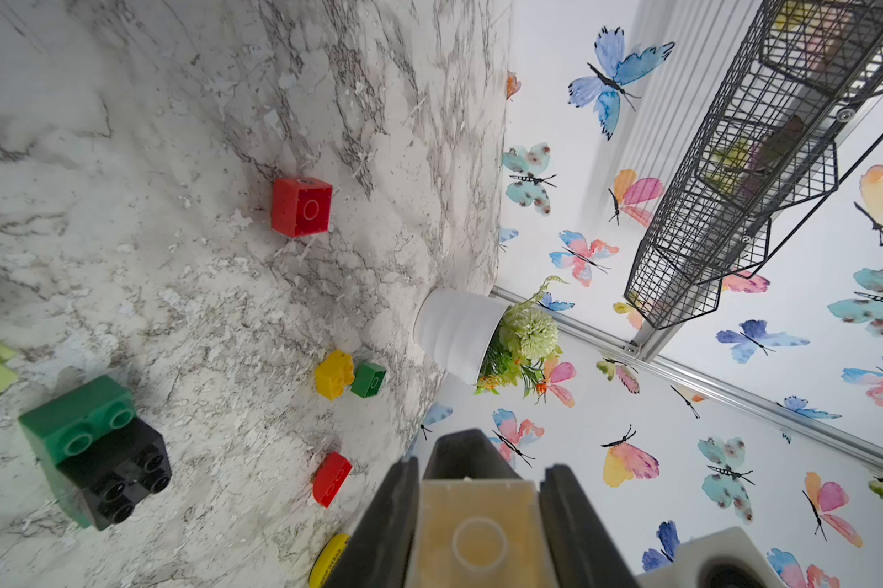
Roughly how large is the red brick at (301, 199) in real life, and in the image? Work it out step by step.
True span ≈ 3.6 cm
Endpoints: (298, 237), (303, 178)
Span in the image = √((303 − 298)² + (237 − 178)²) = 59 px
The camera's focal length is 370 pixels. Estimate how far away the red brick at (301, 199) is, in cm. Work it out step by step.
Depth = focal length × true span / span in the image = 370 × 3.6 / 59 = 22.6 cm
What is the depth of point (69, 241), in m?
0.158
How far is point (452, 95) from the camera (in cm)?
41.5
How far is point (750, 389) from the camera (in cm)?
78.7
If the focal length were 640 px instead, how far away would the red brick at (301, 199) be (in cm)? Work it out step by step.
Depth = focal length × true span / span in the image = 640 × 3.6 / 59 = 39.1 cm
